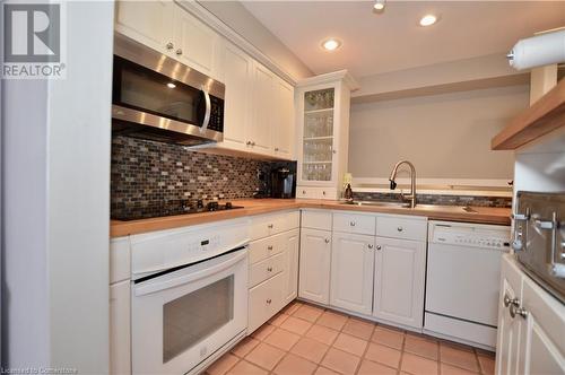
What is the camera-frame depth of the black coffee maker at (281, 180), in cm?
267.4
